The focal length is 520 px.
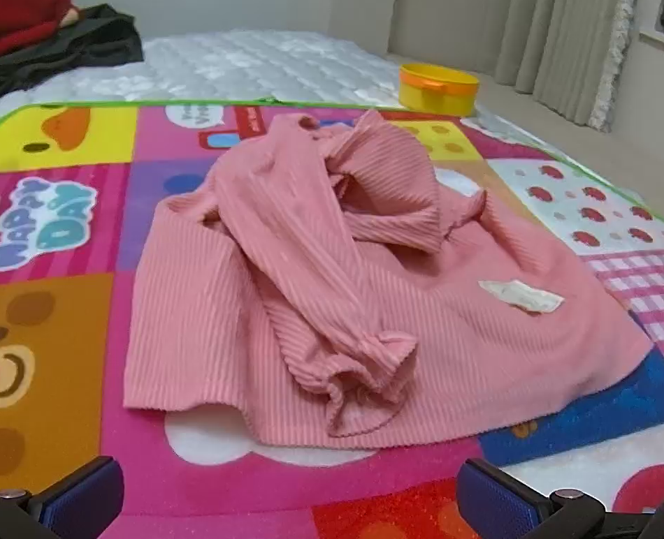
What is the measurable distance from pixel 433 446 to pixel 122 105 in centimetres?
53.5

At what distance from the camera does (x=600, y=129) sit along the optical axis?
4.639ft

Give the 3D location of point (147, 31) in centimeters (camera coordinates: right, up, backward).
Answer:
(-45.5, 63.0, -119.5)

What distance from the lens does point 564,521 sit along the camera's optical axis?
80 millimetres

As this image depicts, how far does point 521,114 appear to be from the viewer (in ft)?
4.430

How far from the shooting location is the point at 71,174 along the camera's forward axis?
1.517ft

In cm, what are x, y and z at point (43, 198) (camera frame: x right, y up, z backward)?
(-25.9, 7.2, -42.4)

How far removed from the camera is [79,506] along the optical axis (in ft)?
0.323

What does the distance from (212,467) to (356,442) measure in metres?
0.073

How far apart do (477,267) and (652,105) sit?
133.4 centimetres

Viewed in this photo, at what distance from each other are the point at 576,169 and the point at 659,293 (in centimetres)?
25.1

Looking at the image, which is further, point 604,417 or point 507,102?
point 507,102

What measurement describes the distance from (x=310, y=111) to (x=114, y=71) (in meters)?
0.433

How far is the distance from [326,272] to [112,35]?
2.862ft

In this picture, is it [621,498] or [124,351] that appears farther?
[124,351]

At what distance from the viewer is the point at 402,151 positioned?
36.0 centimetres

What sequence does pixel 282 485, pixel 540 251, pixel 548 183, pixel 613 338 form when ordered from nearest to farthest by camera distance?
pixel 282 485 → pixel 613 338 → pixel 540 251 → pixel 548 183

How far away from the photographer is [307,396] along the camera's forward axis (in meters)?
0.263

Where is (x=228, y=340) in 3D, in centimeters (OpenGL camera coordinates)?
(-5.3, -3.6, -26.1)

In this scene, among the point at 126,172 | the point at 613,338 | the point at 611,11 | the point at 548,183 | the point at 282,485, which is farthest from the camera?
the point at 611,11

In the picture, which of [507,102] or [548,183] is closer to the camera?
[548,183]

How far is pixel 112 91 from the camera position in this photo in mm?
727

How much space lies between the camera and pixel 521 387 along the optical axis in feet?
0.943
